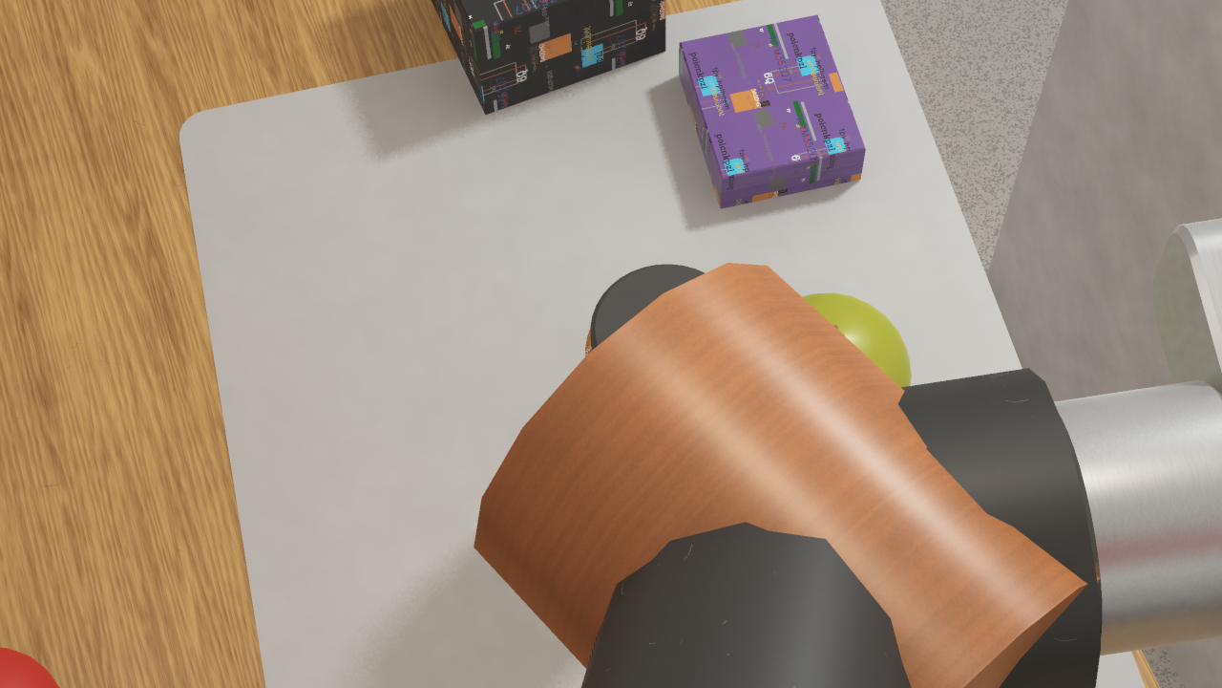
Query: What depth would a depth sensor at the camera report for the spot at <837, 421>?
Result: Somewhere near 45.9 cm.
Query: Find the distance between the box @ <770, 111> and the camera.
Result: About 93.9 cm.
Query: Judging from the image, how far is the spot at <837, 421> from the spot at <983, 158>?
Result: Roughly 163.9 cm.
